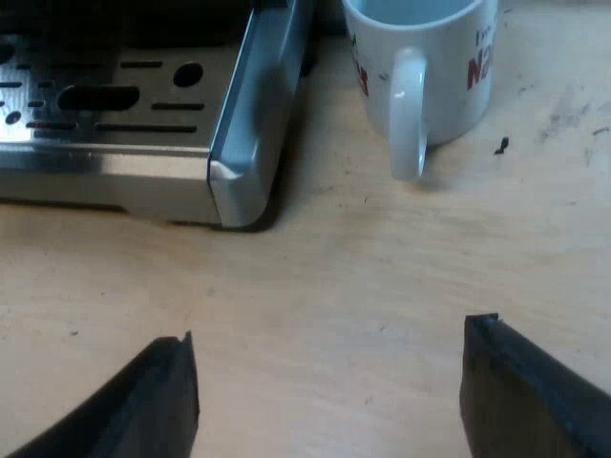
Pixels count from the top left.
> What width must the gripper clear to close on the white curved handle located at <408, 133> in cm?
1.6
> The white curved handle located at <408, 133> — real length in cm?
6.7
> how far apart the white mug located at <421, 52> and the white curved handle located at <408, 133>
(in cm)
4.0
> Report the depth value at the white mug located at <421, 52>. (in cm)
29.1
